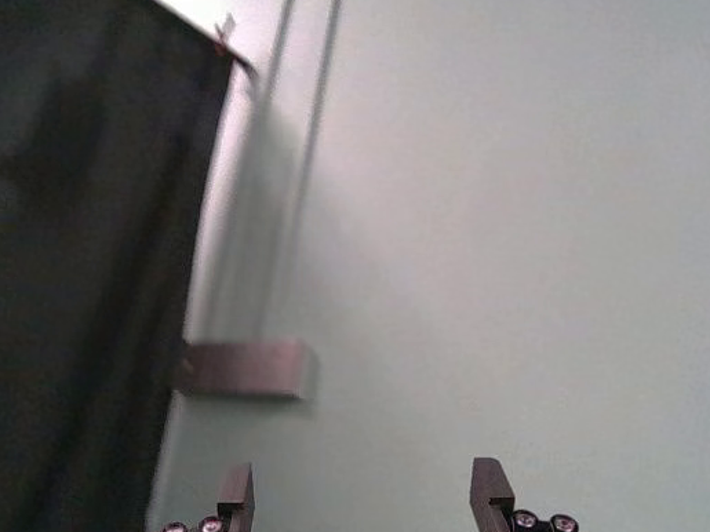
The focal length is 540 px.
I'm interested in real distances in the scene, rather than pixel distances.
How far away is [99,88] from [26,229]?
0.977 feet

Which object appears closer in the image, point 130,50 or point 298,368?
point 298,368

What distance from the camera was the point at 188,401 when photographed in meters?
0.911

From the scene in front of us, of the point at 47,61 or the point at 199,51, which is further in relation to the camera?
the point at 199,51

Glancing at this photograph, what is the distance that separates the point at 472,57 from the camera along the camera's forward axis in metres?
0.910

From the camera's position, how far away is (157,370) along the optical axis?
3.043ft

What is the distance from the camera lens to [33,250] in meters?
0.836

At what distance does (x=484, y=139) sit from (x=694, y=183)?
283 mm

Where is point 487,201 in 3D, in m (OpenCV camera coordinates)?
(0.190, -0.092, 0.798)

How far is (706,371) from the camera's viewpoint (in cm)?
60.0

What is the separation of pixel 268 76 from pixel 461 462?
2.788ft

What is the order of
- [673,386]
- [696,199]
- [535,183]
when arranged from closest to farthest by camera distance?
1. [673,386]
2. [696,199]
3. [535,183]

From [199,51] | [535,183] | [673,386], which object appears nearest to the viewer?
[673,386]

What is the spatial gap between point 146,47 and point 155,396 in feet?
2.196

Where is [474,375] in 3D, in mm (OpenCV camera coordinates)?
(155, 143, 712)

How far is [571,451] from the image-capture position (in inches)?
24.70

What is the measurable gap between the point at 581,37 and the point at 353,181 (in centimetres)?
40.2

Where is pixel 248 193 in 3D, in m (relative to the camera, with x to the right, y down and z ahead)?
(-0.203, -0.138, 1.031)

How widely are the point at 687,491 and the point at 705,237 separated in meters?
0.285

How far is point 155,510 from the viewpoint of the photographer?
85.9 cm

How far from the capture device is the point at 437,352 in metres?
0.746

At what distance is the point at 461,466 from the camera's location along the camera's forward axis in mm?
676

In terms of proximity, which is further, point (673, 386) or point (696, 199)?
point (696, 199)
